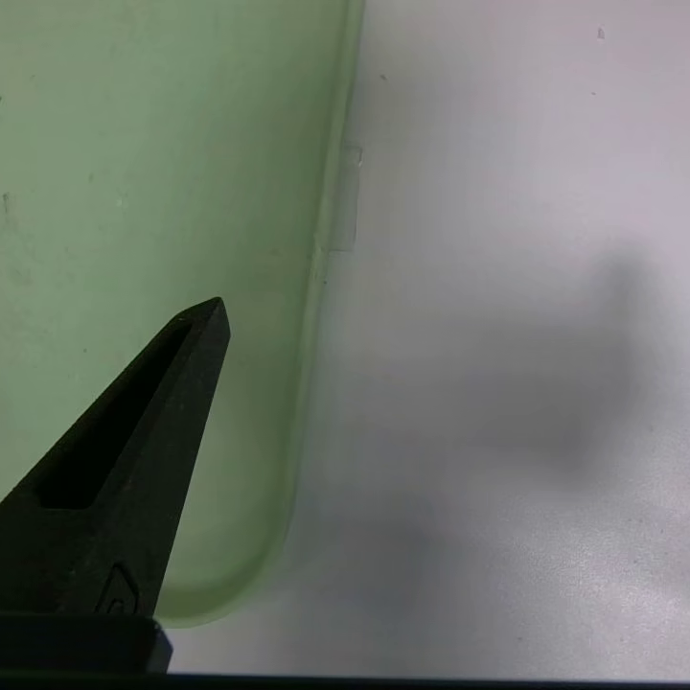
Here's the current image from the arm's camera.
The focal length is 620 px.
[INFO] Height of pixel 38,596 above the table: 12.1 centimeters
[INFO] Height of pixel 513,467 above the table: 0.0 centimeters
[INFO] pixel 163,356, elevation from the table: 8.5 centimeters
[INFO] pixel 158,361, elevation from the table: 8.6 centimeters
